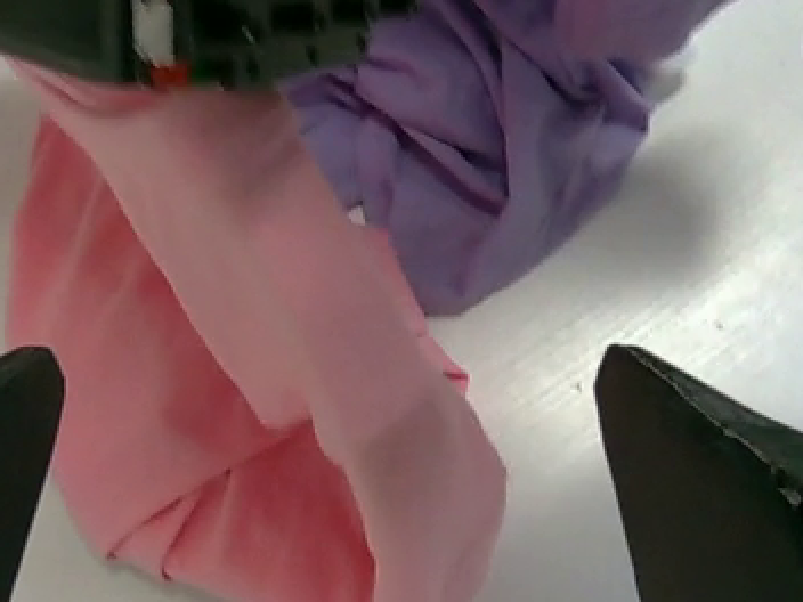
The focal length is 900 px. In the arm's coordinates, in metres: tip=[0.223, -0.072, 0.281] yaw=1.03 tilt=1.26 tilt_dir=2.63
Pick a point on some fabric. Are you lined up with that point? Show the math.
Fabric: pixel (268, 505)
Going straight down, the gripper lands at: (419, 525)
Error right in the image: about -0.066 m
Error up in the image: about 0.006 m
Image right, in the arm's axes = (cos(yaw), sin(yaw)) = (cos(1.03), sin(1.03)) = (0.515, 0.857)
Image up, in the arm's axes = (-sin(yaw), cos(yaw)) = (-0.857, 0.515)
Move = error right * image right + error up * image up = -0.066 * (0.515, 0.857) + 0.006 * (-0.857, 0.515) = (-0.039, -0.053) m
Goal = tip + move = (0.223, -0.072) + (-0.039, -0.053) = (0.184, -0.125) m
Distance to move = sqrt((-0.039)^2 + (-0.053)^2) = 0.066 m
Lined up (within 0.02 m)? 0.066 >= 0.02, so no
